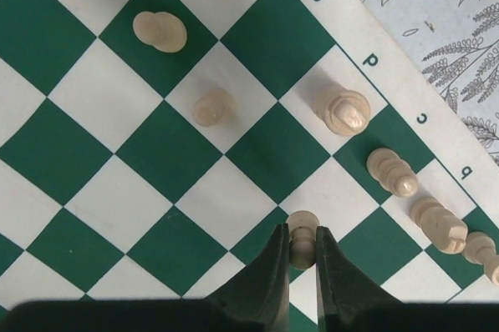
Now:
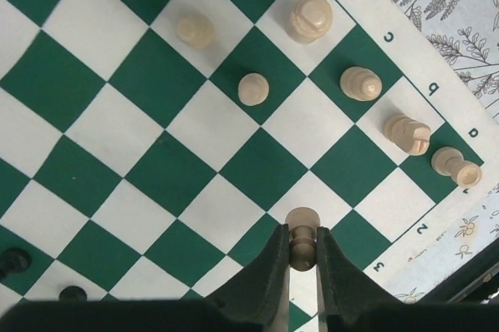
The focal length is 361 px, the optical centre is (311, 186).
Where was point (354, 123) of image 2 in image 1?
[380, 205]
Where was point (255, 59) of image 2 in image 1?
[276, 135]
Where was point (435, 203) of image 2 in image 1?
[461, 288]
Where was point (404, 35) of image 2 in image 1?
[438, 117]
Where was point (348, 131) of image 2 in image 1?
[373, 213]
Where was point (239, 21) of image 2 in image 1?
[262, 96]
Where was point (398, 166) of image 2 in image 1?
[423, 250]
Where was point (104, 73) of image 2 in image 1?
[111, 145]
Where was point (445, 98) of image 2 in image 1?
[478, 182]
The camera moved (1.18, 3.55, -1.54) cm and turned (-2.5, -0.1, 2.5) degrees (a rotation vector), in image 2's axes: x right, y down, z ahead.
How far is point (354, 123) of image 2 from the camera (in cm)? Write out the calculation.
In image 1: (380, 205)
Lens distortion: small
Corrected for the turn = (380, 205) rotated by (2.5, 0.1, -2.5) degrees = (381, 186)
Parallax in y = 186 − 123 = 63 px
Pixels from centre = 186 − 186 = 0 px
Depth = (focal length × move down − pixels from centre × move ahead) ÷ parallax = (361 × 3.55 − 0 × (-1.54)) ÷ 63 = (1281.55 − 0) ÷ 63 = 1281.55 ÷ 63 = 20.3 cm
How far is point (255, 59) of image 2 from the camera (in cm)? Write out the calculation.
In image 1: (276, 135)
Lens distortion: small
Corrected for the turn = (276, 135) rotated by (2.5, 0.1, -2.5) degrees = (274, 120)
Parallax in y = 120 − 59 = 61 px
Pixels from centre = 120 − 186 = -66 px
Depth = (focal length × move down − pixels from centre × move ahead) ÷ parallax = (361 × 3.55 − (-66) × (-1.54)) ÷ 61 = (1281.55 − 101.64) ÷ 61 = 1179.91 ÷ 61 = 19.3 cm
